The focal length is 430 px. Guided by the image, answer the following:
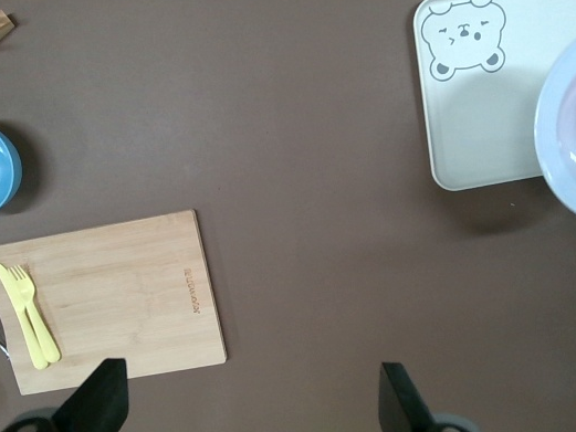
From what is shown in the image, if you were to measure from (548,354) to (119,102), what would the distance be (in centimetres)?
74.4

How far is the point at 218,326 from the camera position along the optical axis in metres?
0.640

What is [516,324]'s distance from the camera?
0.652 metres

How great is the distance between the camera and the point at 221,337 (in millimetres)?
643

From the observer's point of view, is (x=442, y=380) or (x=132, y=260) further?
(x=442, y=380)

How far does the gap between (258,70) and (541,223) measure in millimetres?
466

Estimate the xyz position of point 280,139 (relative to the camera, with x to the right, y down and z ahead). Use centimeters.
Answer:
(-1.1, -10.8, 61.3)

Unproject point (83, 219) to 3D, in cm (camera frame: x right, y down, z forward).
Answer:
(-30.2, 0.5, 62.6)

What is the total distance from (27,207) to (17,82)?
0.583 ft

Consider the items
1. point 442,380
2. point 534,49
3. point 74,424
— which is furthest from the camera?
point 442,380

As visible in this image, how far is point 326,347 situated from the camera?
0.658 metres

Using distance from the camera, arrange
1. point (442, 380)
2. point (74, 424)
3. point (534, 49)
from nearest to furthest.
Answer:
point (74, 424), point (534, 49), point (442, 380)

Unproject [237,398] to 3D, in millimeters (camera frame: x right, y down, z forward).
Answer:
(-80, 289, 669)

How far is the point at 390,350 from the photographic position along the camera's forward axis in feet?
2.161

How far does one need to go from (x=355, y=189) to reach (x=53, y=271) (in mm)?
460

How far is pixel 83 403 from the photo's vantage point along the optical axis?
0.386 feet

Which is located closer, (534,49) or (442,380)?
(534,49)

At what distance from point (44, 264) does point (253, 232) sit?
0.313 metres

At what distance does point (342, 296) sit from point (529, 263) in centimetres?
28.2

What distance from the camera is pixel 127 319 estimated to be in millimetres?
635

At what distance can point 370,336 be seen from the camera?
2.151 feet

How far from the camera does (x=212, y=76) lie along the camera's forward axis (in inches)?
23.60

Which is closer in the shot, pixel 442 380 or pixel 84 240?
pixel 84 240
